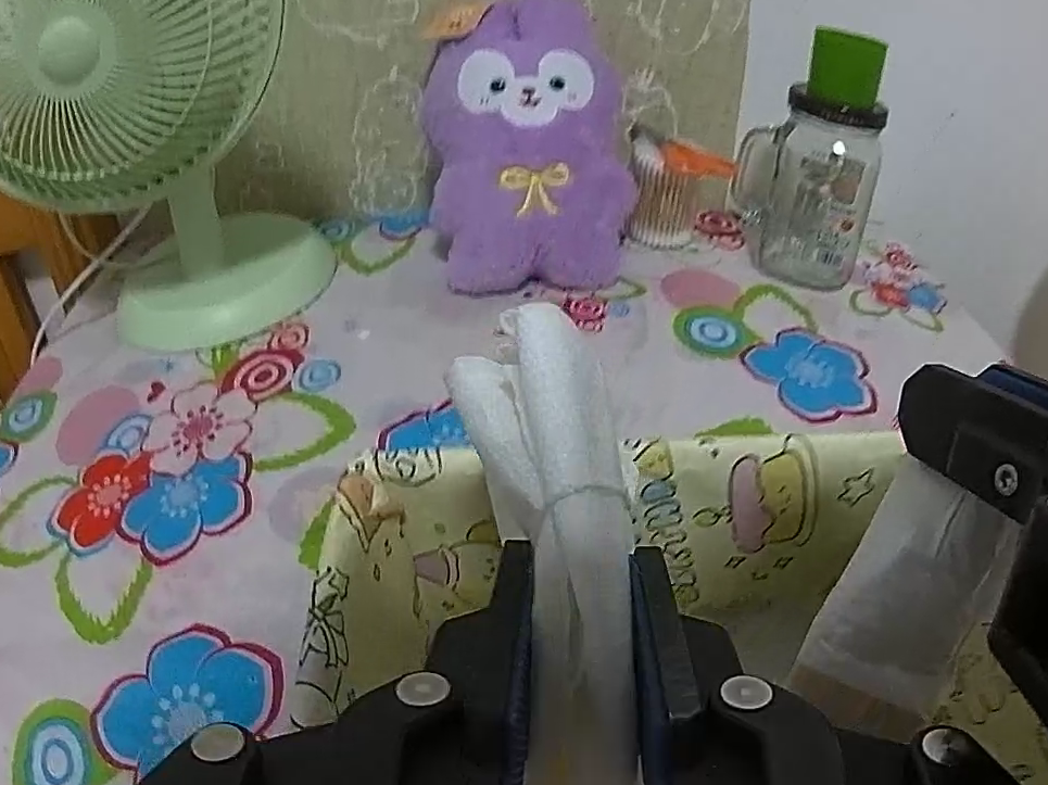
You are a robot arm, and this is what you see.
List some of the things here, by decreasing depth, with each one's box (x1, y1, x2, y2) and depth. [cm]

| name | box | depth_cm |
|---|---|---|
| cotton swab container | [627, 127, 734, 250] | 47.0 |
| glass mason jar mug | [731, 85, 887, 290] | 43.1 |

